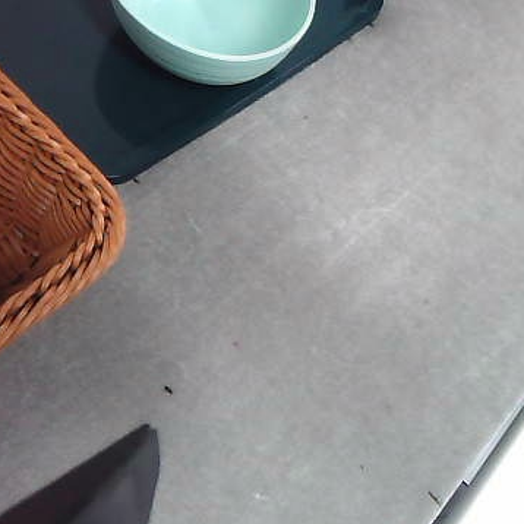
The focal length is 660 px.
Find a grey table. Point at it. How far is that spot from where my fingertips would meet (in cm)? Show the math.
Where the fingertips would meet: pixel (353, 440), depth ≈ 12.3 cm
Grey table: pixel (423, 249), depth ≈ 43.1 cm
Forward = object depth − fingertip depth = 43.1 − 12.3 = 30.8 cm
Right of the fingertips ≈ 4.8 cm
Down from the fingertips ≈ -5.0 cm
Total distance = √(forward² + right² + down²) = √(30.8² + 4.8² + (-5.0)²) = 31.6 cm
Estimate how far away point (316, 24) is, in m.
0.465
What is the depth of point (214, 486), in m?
0.338
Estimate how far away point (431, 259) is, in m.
0.430
